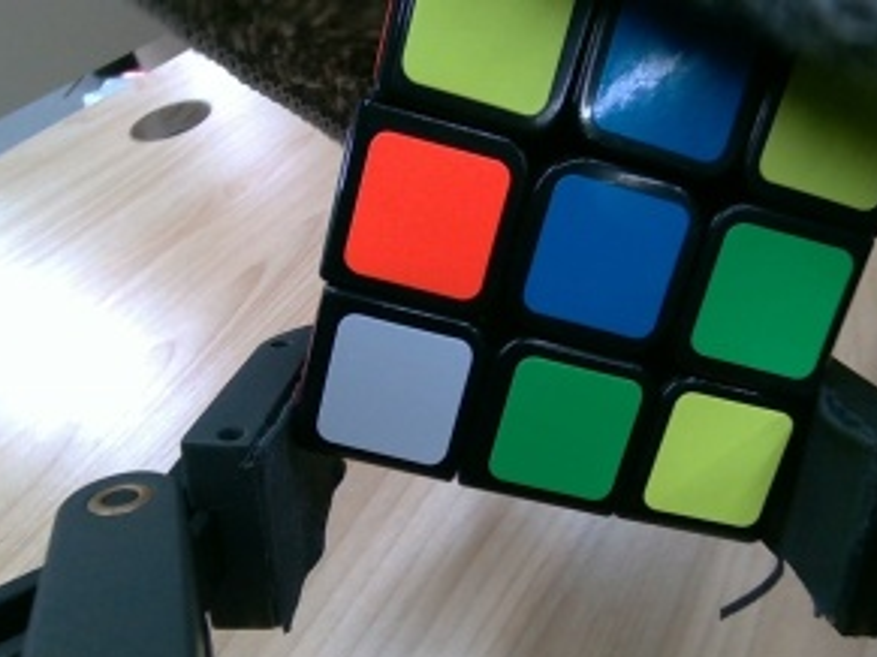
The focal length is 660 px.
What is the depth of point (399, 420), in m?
0.081
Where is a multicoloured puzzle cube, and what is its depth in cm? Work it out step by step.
Pixel: (622, 176)
Edges: (338, 187), (845, 308)
Size in pixels = sqrt((845 - 338)^2 + (308 - 187)^2) = 521 px
Physical size: about 6.1 cm
Distance from the camera = focal length * physical size / size in pixels = 660 * 6.1 / 521 = 7.7 cm
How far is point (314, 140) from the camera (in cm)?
34.1
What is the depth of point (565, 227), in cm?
7.4
